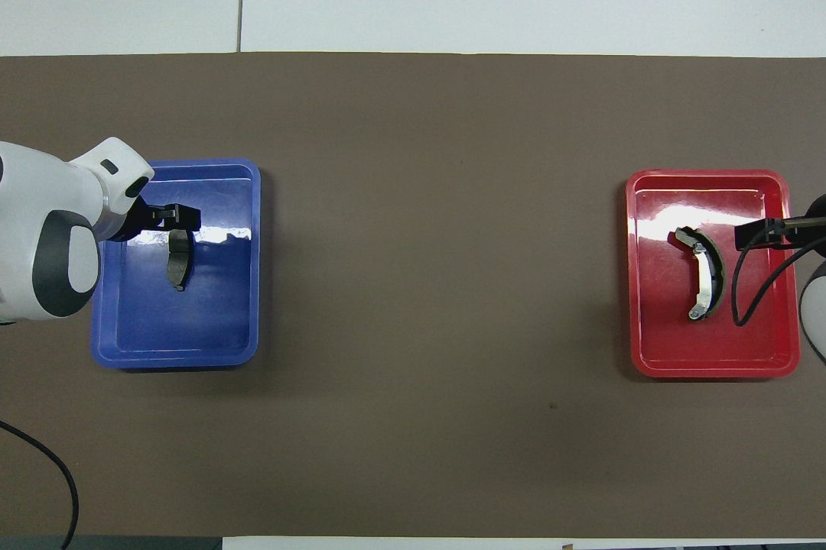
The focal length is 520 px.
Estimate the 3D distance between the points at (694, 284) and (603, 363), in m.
0.196
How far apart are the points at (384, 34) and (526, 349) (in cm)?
59.1
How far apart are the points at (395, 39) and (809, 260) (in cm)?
78.4
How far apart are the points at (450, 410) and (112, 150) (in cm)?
58.3
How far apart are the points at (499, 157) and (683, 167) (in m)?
0.301
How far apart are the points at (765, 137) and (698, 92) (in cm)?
13.6
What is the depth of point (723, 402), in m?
0.836
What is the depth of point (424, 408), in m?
0.837
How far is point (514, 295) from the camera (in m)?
0.853
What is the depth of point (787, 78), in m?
0.892
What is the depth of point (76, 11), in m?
0.925
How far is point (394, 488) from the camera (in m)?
0.816
